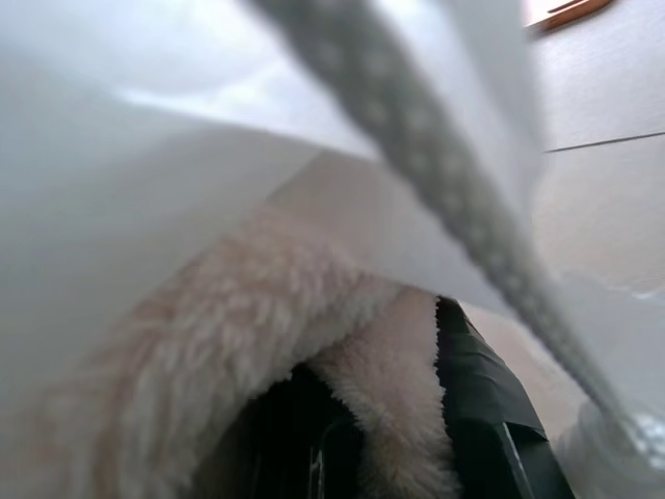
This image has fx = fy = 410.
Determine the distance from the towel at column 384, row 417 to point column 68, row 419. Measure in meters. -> Roughly 0.043 meters in a straight line.
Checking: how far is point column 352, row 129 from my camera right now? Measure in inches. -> 3.6 inches, roughly.
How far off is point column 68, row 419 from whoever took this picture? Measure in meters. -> It's roughly 0.056 meters from the lens.
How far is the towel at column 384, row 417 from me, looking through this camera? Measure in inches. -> 2.2 inches from the camera.
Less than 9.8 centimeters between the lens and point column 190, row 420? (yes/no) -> Yes
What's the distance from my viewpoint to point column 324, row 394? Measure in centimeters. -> The depth is 6.0 centimeters.
